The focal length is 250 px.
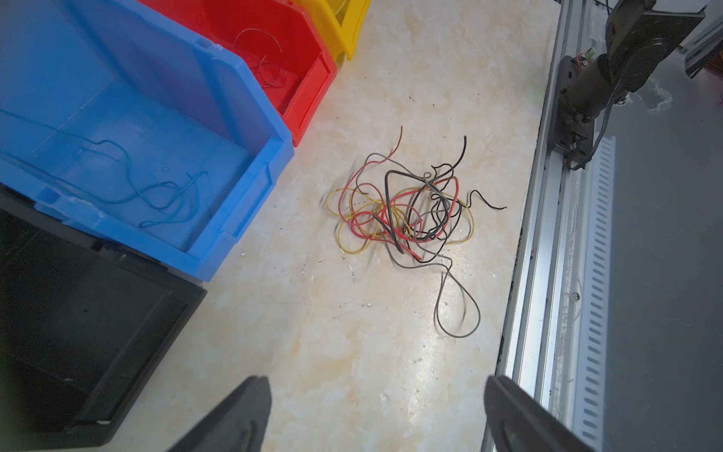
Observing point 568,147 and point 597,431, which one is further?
point 568,147

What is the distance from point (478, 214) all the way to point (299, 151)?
23.8 centimetres

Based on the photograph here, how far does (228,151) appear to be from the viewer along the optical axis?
28.6 cm

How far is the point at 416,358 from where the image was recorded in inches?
10.52

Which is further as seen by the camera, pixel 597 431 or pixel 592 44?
pixel 592 44

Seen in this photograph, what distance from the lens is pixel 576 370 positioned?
0.965 ft

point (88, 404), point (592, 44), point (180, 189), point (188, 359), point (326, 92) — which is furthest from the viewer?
point (592, 44)

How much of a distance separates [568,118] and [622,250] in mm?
200

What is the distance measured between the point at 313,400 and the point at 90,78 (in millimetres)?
383

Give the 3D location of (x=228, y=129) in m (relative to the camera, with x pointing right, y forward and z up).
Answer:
(-0.151, 0.270, 0.110)

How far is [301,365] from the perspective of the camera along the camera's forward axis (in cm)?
24.5

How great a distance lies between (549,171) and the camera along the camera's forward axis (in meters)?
0.375

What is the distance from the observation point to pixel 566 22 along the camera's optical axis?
18.88 inches

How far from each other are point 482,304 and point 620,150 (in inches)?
14.33

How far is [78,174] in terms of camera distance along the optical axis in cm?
25.1

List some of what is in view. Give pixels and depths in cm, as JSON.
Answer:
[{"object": "black bin", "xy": [98, 313], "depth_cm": 22.3}]

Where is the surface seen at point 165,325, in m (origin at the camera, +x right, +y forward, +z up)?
(-0.166, 0.204, -0.065)

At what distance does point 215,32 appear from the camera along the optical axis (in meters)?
0.312
